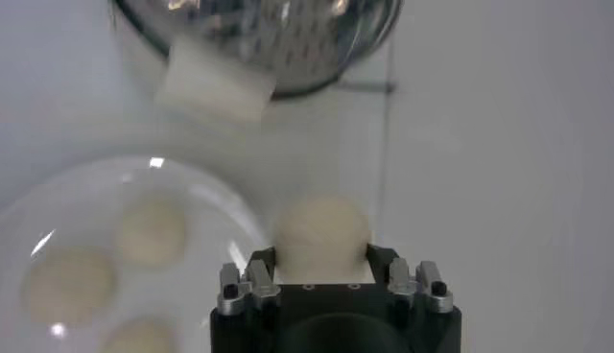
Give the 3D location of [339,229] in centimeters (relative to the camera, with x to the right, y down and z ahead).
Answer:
(2.2, 3.5, 23.7)

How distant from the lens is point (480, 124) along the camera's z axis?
0.632m

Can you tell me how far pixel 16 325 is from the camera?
0.330 m

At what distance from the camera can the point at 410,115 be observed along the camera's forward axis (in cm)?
58.5

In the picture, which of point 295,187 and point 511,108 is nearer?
point 295,187

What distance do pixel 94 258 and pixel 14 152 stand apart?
5.67 inches

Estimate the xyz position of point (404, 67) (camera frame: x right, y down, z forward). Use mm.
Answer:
(179, -216, 594)

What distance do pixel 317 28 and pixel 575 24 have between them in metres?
0.694

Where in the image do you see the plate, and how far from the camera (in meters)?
[221,198], 0.421 meters

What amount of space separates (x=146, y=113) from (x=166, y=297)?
239 mm

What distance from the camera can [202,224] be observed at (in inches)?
16.60

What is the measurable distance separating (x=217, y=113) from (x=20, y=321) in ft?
1.029

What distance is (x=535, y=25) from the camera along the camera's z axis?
0.639m

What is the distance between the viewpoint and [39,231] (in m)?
0.339

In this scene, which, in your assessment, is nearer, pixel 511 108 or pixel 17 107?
pixel 17 107

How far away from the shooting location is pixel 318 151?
527 millimetres

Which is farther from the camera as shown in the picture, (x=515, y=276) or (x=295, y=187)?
(x=515, y=276)

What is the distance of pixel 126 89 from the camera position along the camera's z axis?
40.4 cm
